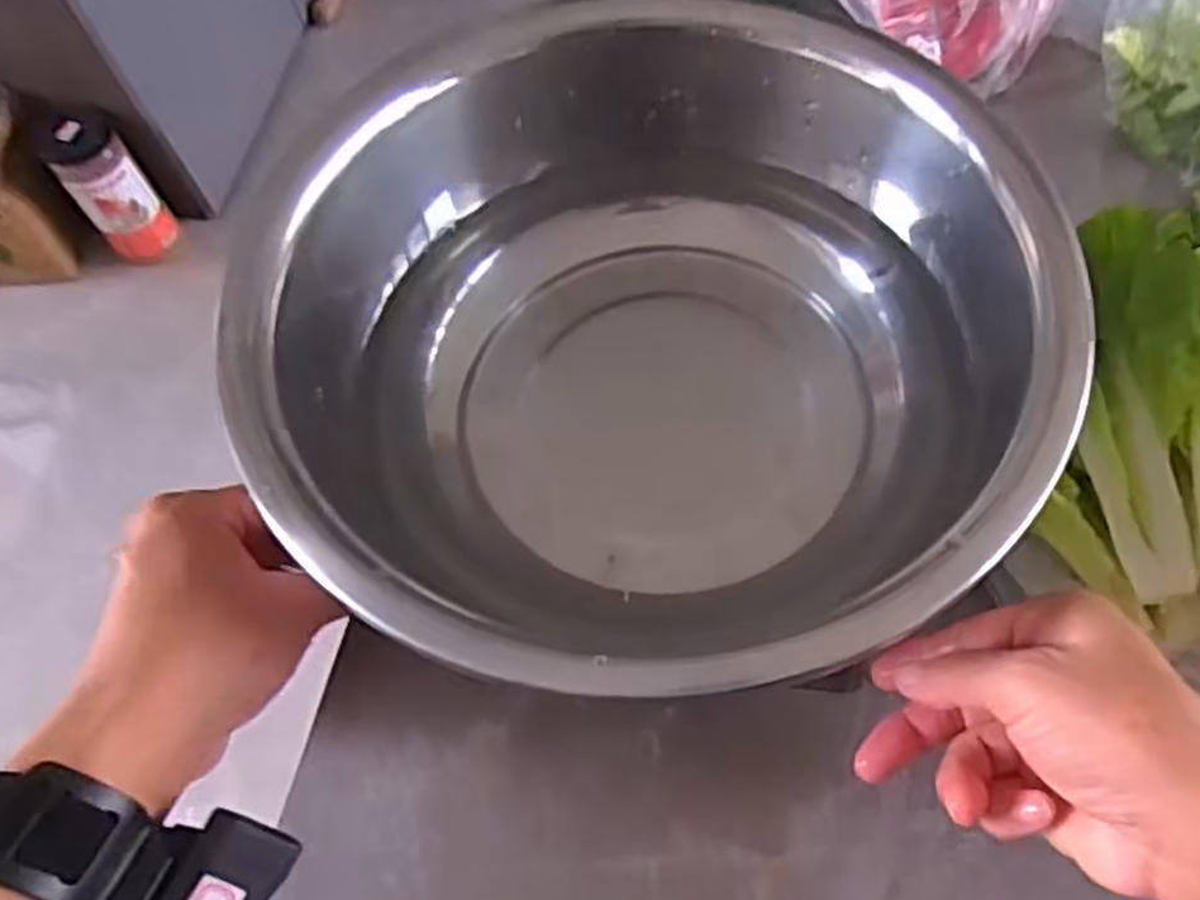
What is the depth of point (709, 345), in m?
0.36
